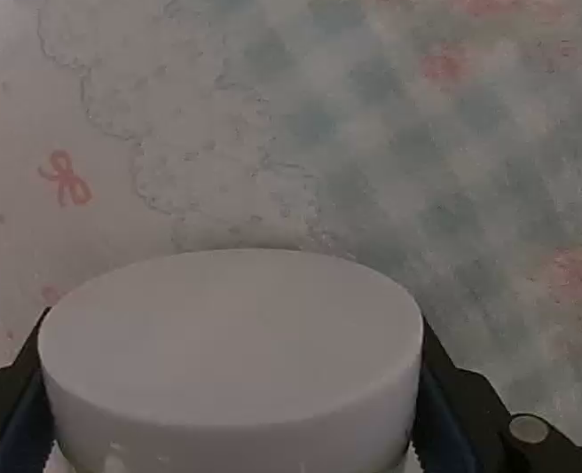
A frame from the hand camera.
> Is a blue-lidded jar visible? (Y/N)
N.
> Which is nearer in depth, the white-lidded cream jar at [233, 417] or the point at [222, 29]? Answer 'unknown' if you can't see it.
The white-lidded cream jar at [233, 417].
